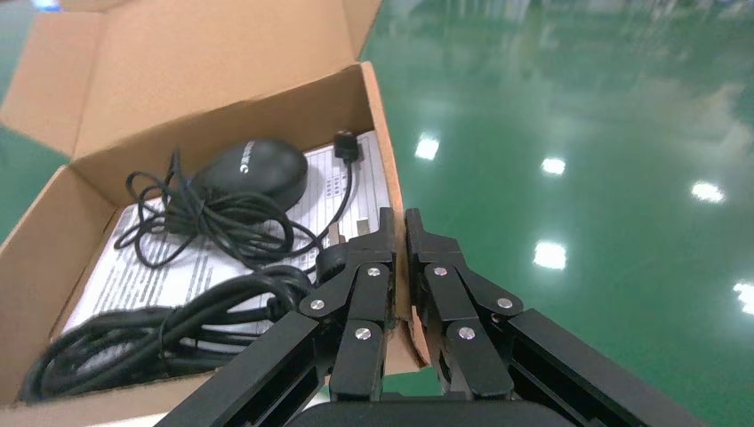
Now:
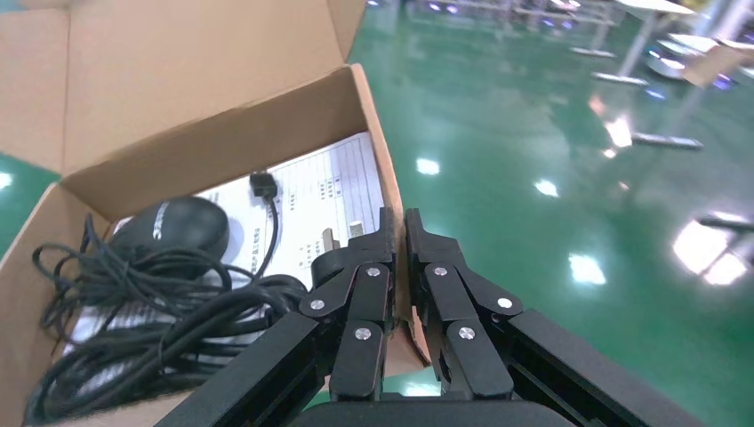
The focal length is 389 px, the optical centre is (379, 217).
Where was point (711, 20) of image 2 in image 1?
out of view
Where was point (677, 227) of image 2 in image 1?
out of view
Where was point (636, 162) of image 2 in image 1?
out of view
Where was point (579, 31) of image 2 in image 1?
out of view
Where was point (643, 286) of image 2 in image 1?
out of view
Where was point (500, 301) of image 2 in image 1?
on the gripper
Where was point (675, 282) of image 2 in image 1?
out of view
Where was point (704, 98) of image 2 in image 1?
out of view
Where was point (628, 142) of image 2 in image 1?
out of view
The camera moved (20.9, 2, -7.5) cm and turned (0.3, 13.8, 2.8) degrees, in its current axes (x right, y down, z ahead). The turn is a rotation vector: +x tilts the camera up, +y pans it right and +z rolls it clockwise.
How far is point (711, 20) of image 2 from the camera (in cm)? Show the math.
Match in image 1: out of view, so can't triangulate
Depth by eye ~ 362.0 cm
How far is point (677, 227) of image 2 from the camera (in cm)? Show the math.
Match in image 1: out of view, so can't triangulate
Depth by eye ~ 186.4 cm
